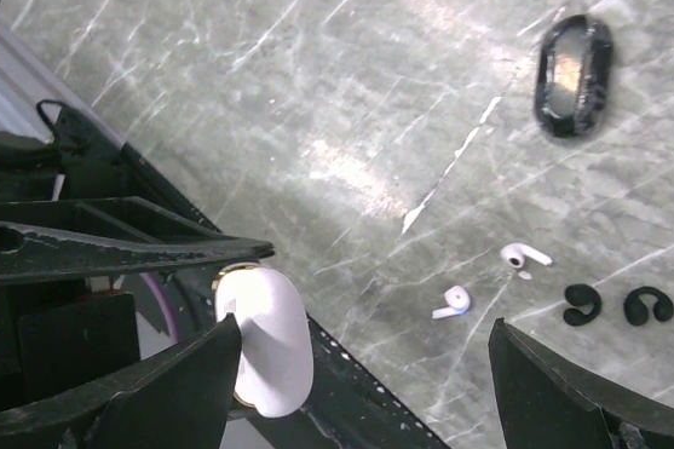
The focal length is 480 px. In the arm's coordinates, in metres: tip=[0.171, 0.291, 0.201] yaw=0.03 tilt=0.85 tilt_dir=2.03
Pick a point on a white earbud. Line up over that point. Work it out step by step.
White earbud: pixel (459, 300)
Where the gripper would land: (495, 268)
Error right in the picture ≈ -0.021 m
Error up in the picture ≈ -0.021 m
Picture right, in the arm's axes = (cos(yaw), sin(yaw)) = (cos(0.03), sin(0.03)) = (1.000, 0.030)
Picture up, in the arm's axes = (-sin(yaw), cos(yaw)) = (-0.030, 1.000)
Move = error right × picture right + error up × picture up = -0.021 × (1.000, 0.030) + (-0.021) × (-0.030, 1.000) = (-0.020, -0.022) m
Target = tip + move = (0.171, 0.291) + (-0.020, -0.022) = (0.151, 0.269) m
Length of the move = √((-0.020)² + (-0.022)²) = 0.030 m
Lined up before the move (within 0.02 m)? 0.030 ≥ 0.02, so no
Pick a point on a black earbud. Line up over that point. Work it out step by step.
Black earbud: pixel (635, 312)
Where the gripper would land: (495, 268)
Error right in the picture ≈ 0.085 m
Error up in the picture ≈ -0.021 m
Picture right, in the arm's axes = (cos(yaw), sin(yaw)) = (cos(0.03), sin(0.03)) = (1.000, 0.030)
Picture up, in the arm's axes = (-sin(yaw), cos(yaw)) = (-0.030, 1.000)
Move = error right × picture right + error up × picture up = 0.085 × (1.000, 0.030) + (-0.021) × (-0.030, 1.000) = (0.086, -0.018) m
Target = tip + move = (0.171, 0.291) + (0.086, -0.018) = (0.257, 0.273) m
Length of the move = √(0.086² + (-0.018)²) = 0.088 m
Lined up before the move (within 0.02 m)? 0.088 ≥ 0.02, so no
